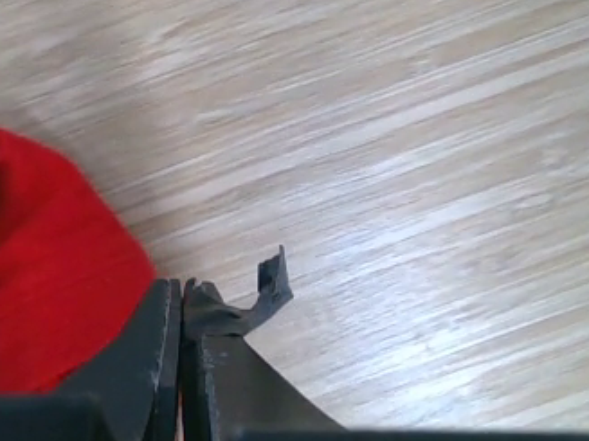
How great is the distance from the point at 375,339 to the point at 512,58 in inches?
3.23

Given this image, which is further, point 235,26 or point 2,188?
point 235,26

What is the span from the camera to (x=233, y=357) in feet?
0.338

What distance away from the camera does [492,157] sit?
195 millimetres

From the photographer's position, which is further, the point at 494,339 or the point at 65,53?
the point at 494,339

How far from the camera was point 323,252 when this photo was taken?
0.626 feet

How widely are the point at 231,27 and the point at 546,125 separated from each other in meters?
0.087

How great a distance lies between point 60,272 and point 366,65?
0.094m

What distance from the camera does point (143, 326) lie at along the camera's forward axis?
0.374 feet

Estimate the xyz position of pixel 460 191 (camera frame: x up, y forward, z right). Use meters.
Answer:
(0.008, 0.194, 0.043)

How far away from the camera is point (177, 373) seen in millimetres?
96

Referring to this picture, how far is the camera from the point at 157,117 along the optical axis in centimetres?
18.0

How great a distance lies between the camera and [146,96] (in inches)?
7.06

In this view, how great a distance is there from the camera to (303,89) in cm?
18.5

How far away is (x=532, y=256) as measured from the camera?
0.654 ft

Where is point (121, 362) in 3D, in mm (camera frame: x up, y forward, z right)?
(-20, 97, -24)

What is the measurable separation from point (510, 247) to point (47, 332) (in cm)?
12.3

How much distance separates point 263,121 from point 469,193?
0.190ft

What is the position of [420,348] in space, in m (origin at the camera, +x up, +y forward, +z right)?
(-0.035, 0.198, 0.034)

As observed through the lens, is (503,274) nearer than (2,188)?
No
